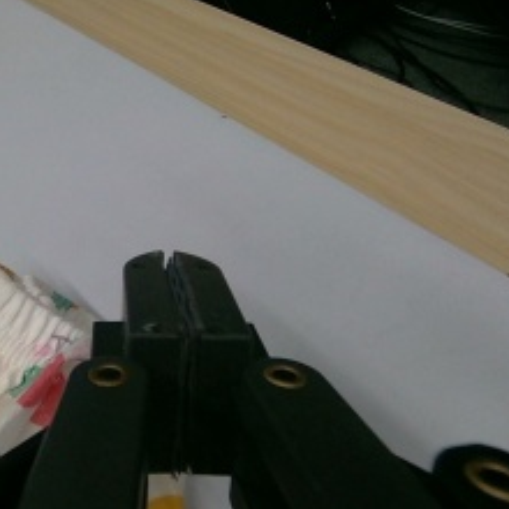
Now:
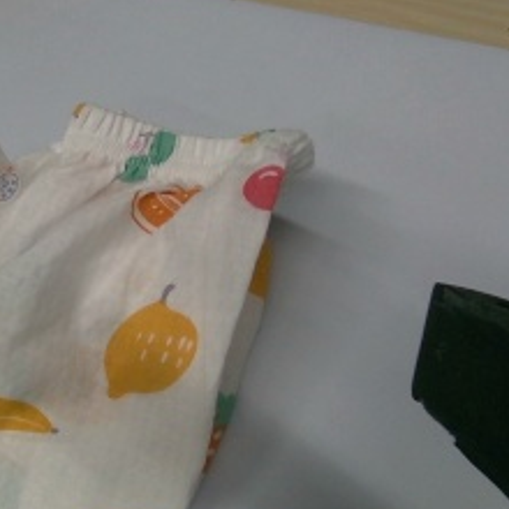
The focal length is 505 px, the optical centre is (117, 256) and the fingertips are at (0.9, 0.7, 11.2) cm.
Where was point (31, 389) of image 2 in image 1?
out of view
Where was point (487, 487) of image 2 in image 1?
out of view
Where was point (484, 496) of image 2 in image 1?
out of view
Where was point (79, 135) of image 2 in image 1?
out of view
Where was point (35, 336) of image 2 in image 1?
out of view
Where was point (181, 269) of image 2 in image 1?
out of view
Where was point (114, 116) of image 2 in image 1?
[24, 300]
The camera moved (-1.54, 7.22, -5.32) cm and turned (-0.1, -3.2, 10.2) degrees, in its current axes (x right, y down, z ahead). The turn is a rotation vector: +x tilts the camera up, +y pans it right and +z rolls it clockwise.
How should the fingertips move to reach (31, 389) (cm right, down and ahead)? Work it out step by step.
Match in image 1: out of view, so can't triangulate
Depth ≈ 16.1 cm
Right of the camera = (x − centre x) × depth ÷ focal length = (31 − 117) × 16.1 ÷ 505 = -2.7 cm
Down from the camera = (y − centre y) × depth ÷ focal length = (389 − 256) × 16.1 ÷ 505 = 4.2 cm
Offset = (right, down, depth) − fingertips = (-2.7, 4.2, 16.1) − (0.9, 0.7, 11.2) = (-3.6, 3.5, 4.9) cm
Between the fingers? no
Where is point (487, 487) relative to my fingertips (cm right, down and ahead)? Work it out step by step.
Match in image 1: out of view, so can't triangulate
Depth ≈ 12.4 cm
Right of the camera = (x − centre x) × depth ÷ focal length = (487 − 117) × 12.4 ÷ 505 = 9.1 cm
Down from the camera = (y − centre y) × depth ÷ focal length = (487 − 256) × 12.4 ÷ 505 = 5.7 cm
Offset = (right, down, depth) − fingertips = (9.1, 5.7, 12.4) − (0.9, 0.7, 11.2) = (8.2, 5.0, 1.2) cm
Between the fingers? no
